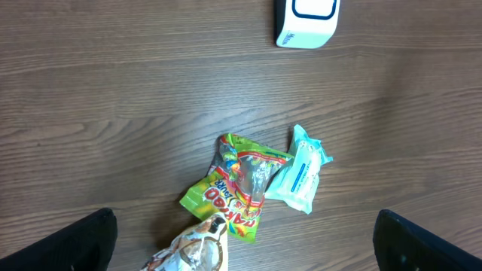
Q1. Left or right of the gripper: the colorful candy bag at (228, 193)? Format: JSON
A1. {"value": "left"}

Q2. How far should the end effector advance along its axis to be level with the colorful candy bag at (228, 193) (inches)? Format: JSON
A2. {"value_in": 8.7}

